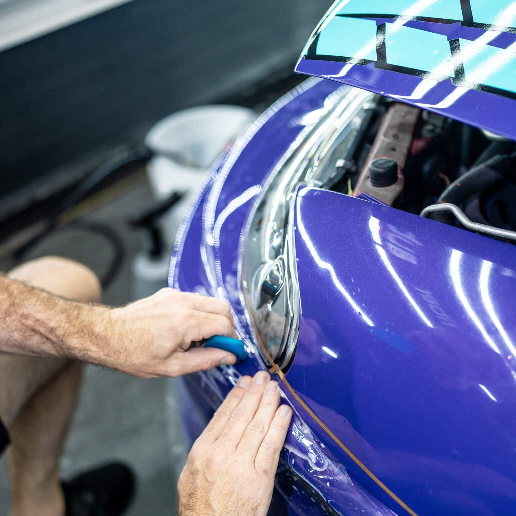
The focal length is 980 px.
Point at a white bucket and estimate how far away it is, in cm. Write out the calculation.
Position in the image: (194, 149)
Opposite edges: (167, 248), (222, 104)
Span in pixels = √((222 − 167)² + (248 − 104)²) = 154 px
Physical span ≈ 36.4 cm
Depth = focal length × physical span / span in pixels = 980 × 36.4 / 154 = 231.6 cm
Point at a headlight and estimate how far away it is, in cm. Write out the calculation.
Position in the image: (278, 220)
Opposite edges: (260, 348), (344, 87)
Span in pixels = √((344 − 260)² + (348 − 87)²) = 274 px
Physical span ≈ 38.5 cm
Depth = focal length × physical span / span in pixels = 980 × 38.5 / 274 = 137.7 cm
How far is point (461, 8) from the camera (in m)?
1.237
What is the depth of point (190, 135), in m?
2.341
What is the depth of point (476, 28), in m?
1.206
